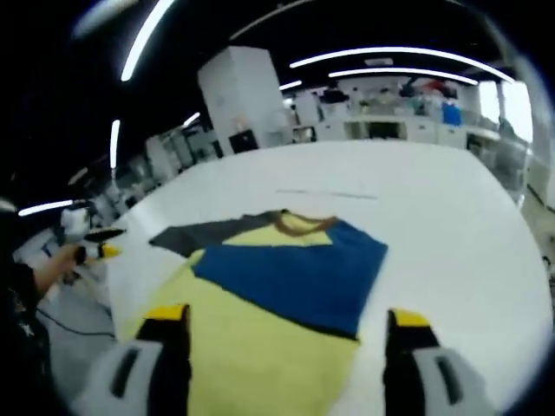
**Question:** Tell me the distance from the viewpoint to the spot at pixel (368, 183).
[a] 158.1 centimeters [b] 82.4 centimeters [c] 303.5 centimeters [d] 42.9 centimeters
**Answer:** [d]

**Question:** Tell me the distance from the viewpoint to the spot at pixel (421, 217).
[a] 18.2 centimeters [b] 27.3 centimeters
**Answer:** [b]

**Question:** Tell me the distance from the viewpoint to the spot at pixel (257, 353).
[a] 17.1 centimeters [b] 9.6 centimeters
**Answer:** [a]

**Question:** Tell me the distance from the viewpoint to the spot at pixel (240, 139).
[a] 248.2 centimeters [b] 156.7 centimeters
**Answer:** [a]

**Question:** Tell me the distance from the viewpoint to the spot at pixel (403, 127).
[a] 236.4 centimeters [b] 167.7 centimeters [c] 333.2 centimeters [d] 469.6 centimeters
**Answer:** [b]

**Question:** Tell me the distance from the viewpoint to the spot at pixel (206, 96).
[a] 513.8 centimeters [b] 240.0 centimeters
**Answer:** [b]

